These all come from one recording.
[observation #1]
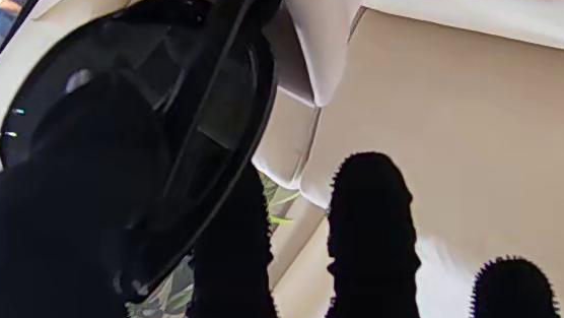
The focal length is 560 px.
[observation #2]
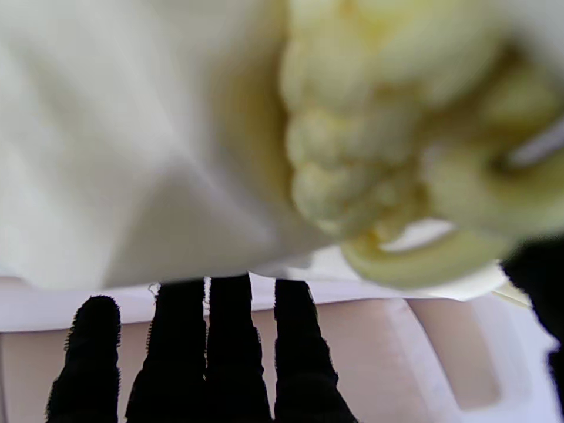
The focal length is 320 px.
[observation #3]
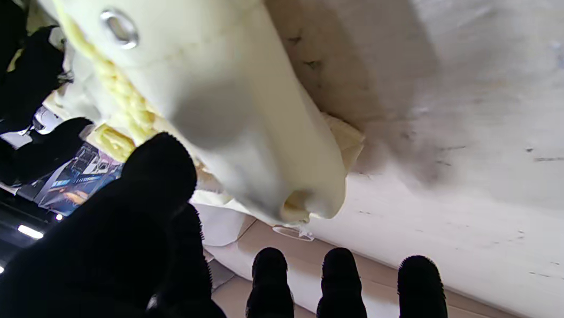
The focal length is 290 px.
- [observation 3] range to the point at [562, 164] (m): 0.098
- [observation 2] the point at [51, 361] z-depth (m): 0.268
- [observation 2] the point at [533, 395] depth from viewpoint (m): 0.415
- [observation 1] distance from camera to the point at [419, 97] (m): 0.527
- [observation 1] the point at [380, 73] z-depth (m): 0.563
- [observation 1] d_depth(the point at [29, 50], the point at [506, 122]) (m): 0.318
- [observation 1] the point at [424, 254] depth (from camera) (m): 0.465
